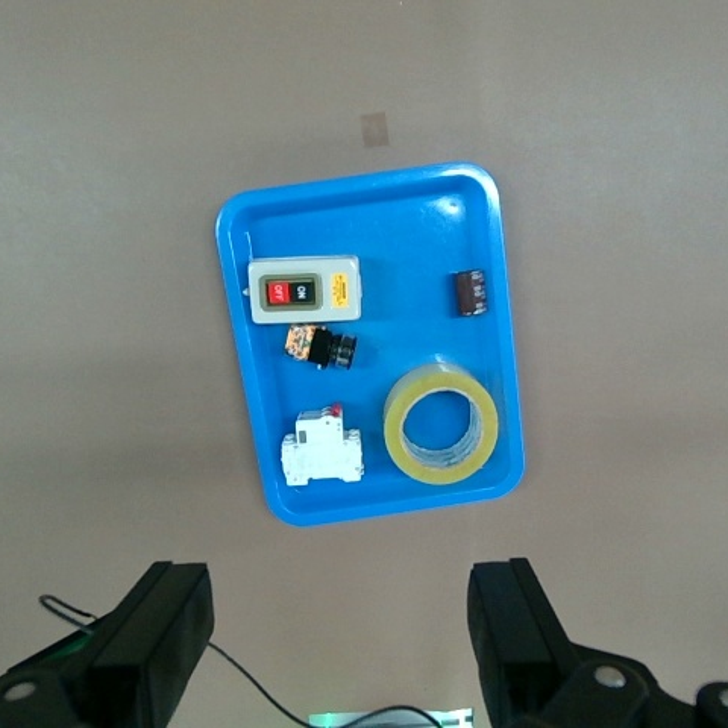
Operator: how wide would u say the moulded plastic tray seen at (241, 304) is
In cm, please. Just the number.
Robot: 26.6
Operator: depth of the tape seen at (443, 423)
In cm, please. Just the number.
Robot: 61.6
